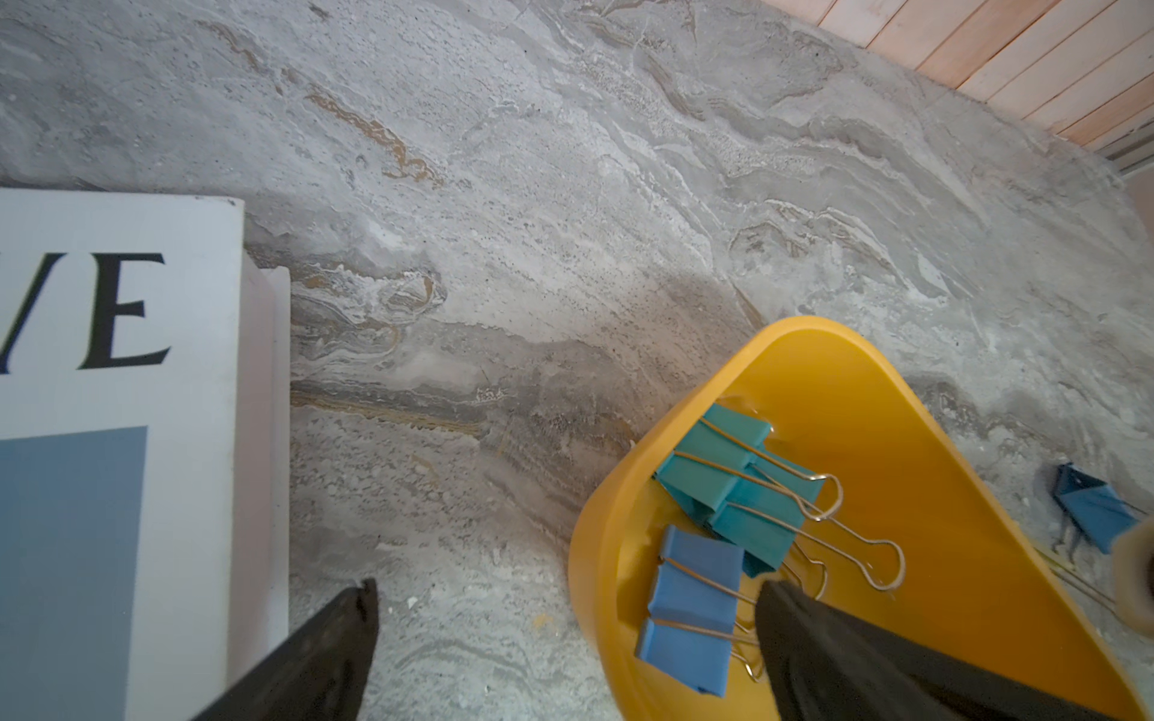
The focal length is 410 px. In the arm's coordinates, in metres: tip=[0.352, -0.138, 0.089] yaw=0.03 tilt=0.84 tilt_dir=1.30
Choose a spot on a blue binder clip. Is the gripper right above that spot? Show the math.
Blue binder clip: pixel (687, 614)
Spot straight below the gripper: (512, 557)
Offset right in the image ~ 0.065 m
Offset up in the image ~ -0.020 m
Image right, in the arm's axes = (cos(yaw), sin(yaw)) = (cos(0.03), sin(0.03)) = (1.000, 0.030)
Image up, in the arm's axes = (-sin(yaw), cos(yaw)) = (-0.030, 1.000)
Move = offset right * image right + offset up * image up = 0.065 * (1.000, 0.030) + (-0.020) * (-0.030, 1.000) = (0.066, -0.018) m
New position = tip + move = (0.352, -0.138) + (0.066, -0.018) = (0.418, -0.156) m
Distance to move = sqrt(0.066**2 + (-0.018)**2) = 0.068 m
Lined up (within 0.02 m)? 0.068 >= 0.02, so no
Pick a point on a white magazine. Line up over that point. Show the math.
White magazine: pixel (94, 299)
Spot straight below the gripper: (512, 557)
Offset right in the image ~ -0.123 m
Offset up in the image ~ 0.069 m
Image right, in the arm's axes = (cos(yaw), sin(yaw)) = (cos(0.03), sin(0.03)) = (1.000, 0.030)
Image up, in the arm's axes = (-sin(yaw), cos(yaw)) = (-0.030, 1.000)
Move = offset right * image right + offset up * image up = -0.123 * (1.000, 0.030) + 0.069 * (-0.030, 1.000) = (-0.125, 0.065) m
New position = tip + move = (0.352, -0.138) + (-0.125, 0.065) = (0.227, -0.073) m
Distance to move = sqrt((-0.125)**2 + 0.065**2) = 0.141 m
Lined up to begin with (within 0.02 m)? 0.141 >= 0.02, so no
